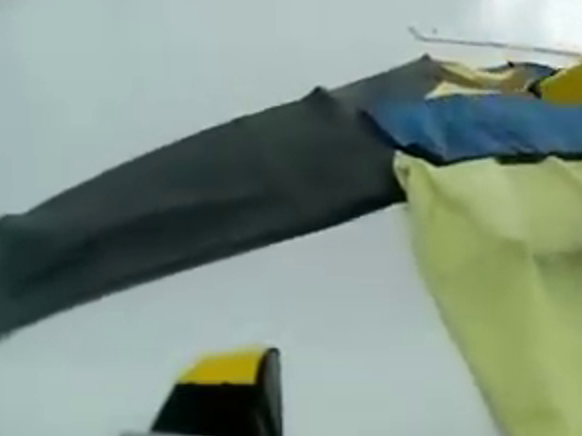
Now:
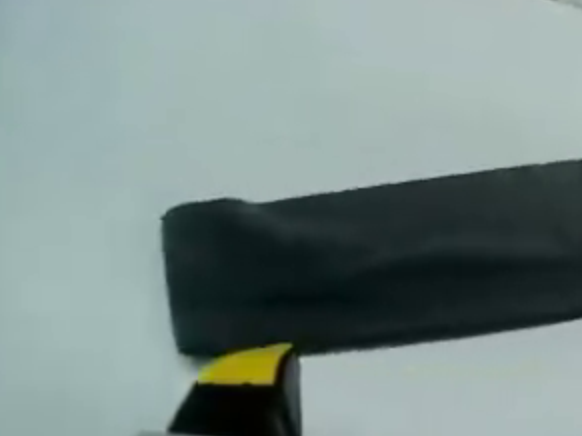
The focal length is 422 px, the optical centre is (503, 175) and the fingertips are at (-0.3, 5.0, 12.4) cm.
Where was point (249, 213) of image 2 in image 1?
[22, 219]
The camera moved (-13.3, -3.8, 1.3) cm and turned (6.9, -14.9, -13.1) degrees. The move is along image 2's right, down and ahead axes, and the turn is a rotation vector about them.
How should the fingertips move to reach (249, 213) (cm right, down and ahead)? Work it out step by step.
Match in image 1: (22, 219)
Lens distortion: too large to triangulate
Depth ≈ 18.9 cm
Right of the camera ≈ -13.2 cm
Down from the camera ≈ 2.0 cm
From the fingertips = (right, down, depth) − fingertips = (-13.2, 2.0, 18.9) − (-0.3, 5.0, 12.4) = (-12.9, -3.0, 6.5) cm
Between the fingers? no
